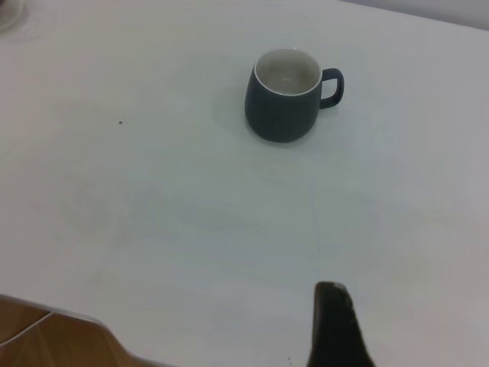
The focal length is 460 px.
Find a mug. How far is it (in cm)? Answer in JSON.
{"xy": [284, 102], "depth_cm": 51.7}
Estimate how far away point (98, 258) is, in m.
0.488
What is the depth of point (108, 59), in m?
0.635
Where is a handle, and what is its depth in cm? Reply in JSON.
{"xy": [330, 74], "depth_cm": 59.0}
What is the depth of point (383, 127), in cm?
59.0
